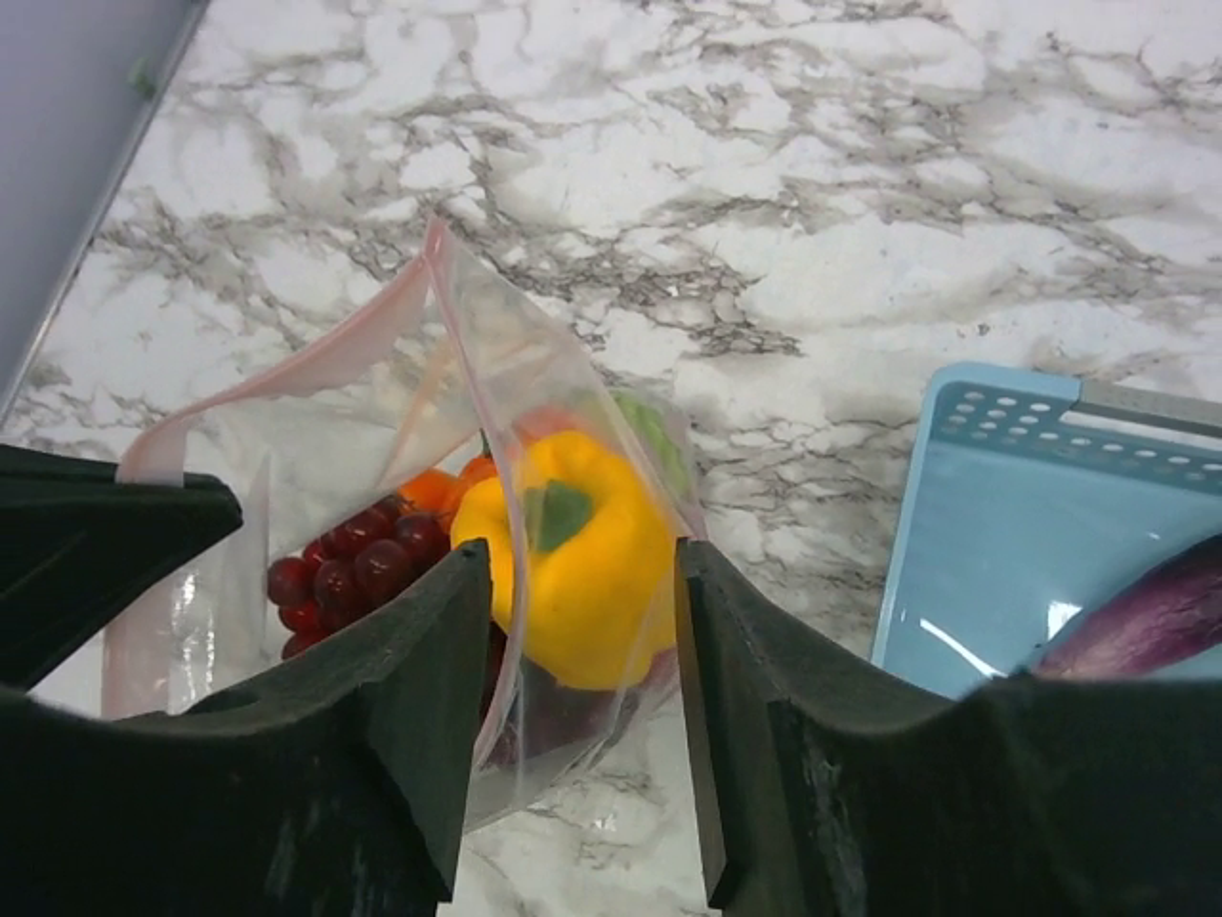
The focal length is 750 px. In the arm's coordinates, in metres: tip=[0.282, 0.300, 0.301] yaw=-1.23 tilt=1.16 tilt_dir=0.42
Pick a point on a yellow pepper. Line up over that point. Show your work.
Yellow pepper: at (573, 554)
Spot straight below the gripper: (654, 605)
Gap right in the picture ≈ -0.020 m
Gap up in the picture ≈ 0.013 m
Picture right, in the arm's axes = (cos(yaw), sin(yaw)) = (cos(-1.23), sin(-1.23)) = (0.334, -0.942)
Picture up, in the arm's axes = (-sin(yaw), cos(yaw)) = (0.942, 0.334)
Move = gap right · picture right + gap up · picture up = -0.020 · (0.334, -0.942) + 0.013 · (0.942, 0.334) = (0.006, 0.023) m
Goal = tip + move = (0.282, 0.300) + (0.006, 0.023) = (0.288, 0.323) m
Length of the move = √(0.006² + 0.023²) = 0.024 m
Already lined up (within 0.02 m)? 0.024 ≥ 0.02, so no
